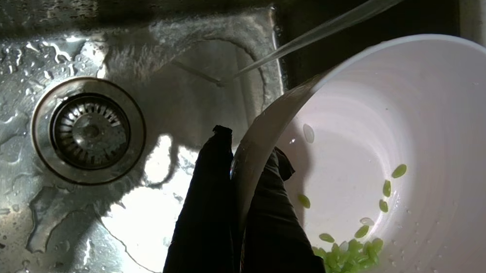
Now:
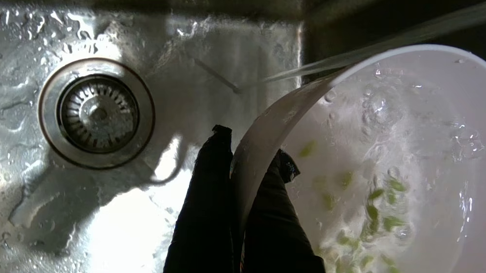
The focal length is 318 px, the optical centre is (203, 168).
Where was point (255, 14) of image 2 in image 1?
[224, 6]
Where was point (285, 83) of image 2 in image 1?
[266, 68]
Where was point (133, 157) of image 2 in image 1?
[131, 167]
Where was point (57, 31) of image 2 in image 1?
[35, 60]
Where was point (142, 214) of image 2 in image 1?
[151, 220]
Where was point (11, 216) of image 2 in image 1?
[27, 244]
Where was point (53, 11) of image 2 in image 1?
[28, 42]
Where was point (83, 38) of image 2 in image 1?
[61, 62]
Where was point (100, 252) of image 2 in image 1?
[118, 263]
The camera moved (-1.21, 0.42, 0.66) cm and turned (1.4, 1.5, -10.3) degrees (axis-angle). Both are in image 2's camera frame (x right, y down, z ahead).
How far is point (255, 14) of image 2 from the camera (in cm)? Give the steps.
Match in image 1: (224, 6)
Lens distortion: small
With the camera's turn undone = (224, 6) rotated by (-1.4, -1.5, 10.3) degrees = (243, 22)
Parallax in x = 243 - 255 = -12 px
Pixels from centre = 243 - 203 = 40 px
Depth = (focal length * move right - pixels from centre * move ahead) / parallax = (318 * (-1.21) - 40 * 0.66) / (-12) = (-384.78 - 26.4) / (-12) = -411.18 / (-12) = 34.3 cm
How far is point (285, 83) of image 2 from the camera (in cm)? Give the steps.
Match in image 1: (266, 68)
Lens distortion: small
With the camera's turn undone = (266, 68) rotated by (-1.4, -1.5, 10.3) degrees = (273, 89)
Parallax in x = 273 - 285 = -12 px
Pixels from centre = 273 - 203 = 70 px
Depth = (focal length * move right - pixels from centre * move ahead) / parallax = (318 * (-1.21) - 70 * 0.66) / (-12) = (-384.78 - 46.2) / (-12) = -430.98 / (-12) = 35.9 cm
